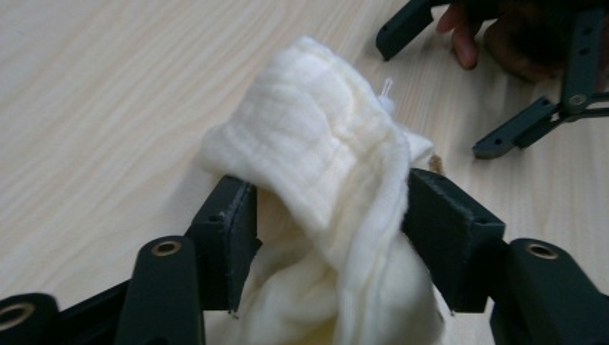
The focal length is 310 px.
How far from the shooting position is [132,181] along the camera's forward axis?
14.7 cm

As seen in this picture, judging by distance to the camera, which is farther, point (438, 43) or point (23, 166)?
point (438, 43)

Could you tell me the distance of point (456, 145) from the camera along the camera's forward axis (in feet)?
0.605

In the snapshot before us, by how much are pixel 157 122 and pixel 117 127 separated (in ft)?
0.065

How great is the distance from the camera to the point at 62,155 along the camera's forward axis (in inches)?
5.92

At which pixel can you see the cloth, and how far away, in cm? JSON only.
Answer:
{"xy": [316, 144], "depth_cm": 9.7}

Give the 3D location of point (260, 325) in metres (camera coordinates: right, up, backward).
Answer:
(-0.012, -0.040, -0.082)

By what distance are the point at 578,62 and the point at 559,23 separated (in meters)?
0.032

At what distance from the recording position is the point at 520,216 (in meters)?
0.163

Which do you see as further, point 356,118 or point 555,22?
point 555,22

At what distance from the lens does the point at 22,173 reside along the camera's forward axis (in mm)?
143

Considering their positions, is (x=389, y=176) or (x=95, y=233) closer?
(x=389, y=176)

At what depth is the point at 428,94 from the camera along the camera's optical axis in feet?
0.680

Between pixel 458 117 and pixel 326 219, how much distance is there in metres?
0.158

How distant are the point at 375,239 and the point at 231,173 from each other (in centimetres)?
4.5

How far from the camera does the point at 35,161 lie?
14.7 centimetres

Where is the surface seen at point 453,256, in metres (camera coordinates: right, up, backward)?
(0.034, -0.019, -0.072)

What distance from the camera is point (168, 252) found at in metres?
0.064
